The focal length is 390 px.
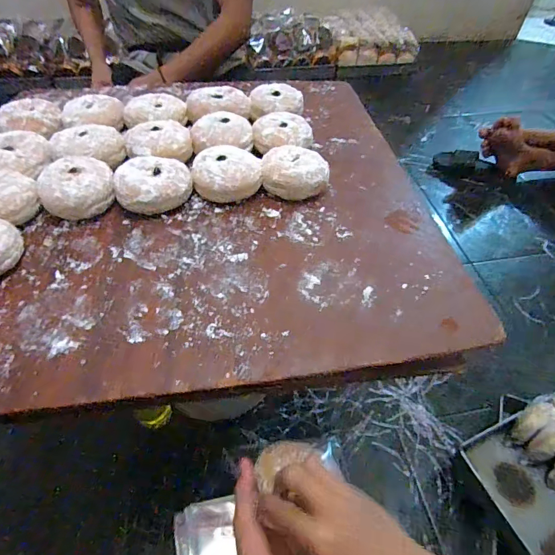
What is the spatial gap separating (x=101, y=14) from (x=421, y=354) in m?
1.140

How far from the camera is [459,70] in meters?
2.184

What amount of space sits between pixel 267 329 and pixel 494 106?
2.468 meters

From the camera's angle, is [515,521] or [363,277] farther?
[515,521]

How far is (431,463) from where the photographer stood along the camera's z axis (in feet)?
2.526

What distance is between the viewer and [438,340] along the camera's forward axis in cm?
37.5

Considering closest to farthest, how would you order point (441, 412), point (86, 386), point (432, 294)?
1. point (86, 386)
2. point (432, 294)
3. point (441, 412)

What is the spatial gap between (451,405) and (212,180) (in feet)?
2.341

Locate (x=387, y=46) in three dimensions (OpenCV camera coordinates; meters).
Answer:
(0.496, -1.038, 1.767)

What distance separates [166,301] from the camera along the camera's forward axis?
39.2cm

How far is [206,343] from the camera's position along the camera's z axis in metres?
0.364

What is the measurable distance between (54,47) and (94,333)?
1.766 m

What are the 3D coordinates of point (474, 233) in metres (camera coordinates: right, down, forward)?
(0.608, -0.134, 1.210)

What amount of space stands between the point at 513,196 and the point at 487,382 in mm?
686

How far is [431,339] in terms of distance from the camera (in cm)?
37.6

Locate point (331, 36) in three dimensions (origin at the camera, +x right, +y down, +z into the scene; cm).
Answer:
(24.0, -106.0, 173.1)

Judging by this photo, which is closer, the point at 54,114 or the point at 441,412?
the point at 54,114

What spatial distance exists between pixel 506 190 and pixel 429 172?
0.795ft

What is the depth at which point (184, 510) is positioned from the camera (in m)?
0.696

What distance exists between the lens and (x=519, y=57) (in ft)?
6.724

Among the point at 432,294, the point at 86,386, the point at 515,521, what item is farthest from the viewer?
the point at 515,521

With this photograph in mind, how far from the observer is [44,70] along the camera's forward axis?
63.44 inches
